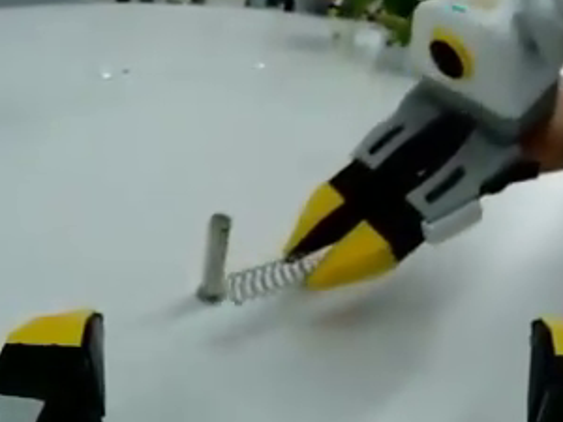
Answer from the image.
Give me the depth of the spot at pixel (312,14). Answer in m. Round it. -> It's about 1.46 metres away.
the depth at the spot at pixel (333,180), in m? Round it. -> I'd say 0.23 metres.
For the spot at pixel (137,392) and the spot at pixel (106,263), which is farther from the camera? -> That would be the spot at pixel (106,263).
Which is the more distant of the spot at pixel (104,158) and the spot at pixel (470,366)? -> Probably the spot at pixel (104,158).
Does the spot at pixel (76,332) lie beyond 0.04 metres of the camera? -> yes
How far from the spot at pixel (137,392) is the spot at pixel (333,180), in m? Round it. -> Looks like 0.16 metres.
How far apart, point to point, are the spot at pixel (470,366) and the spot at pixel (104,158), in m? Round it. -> I get 0.33 metres.
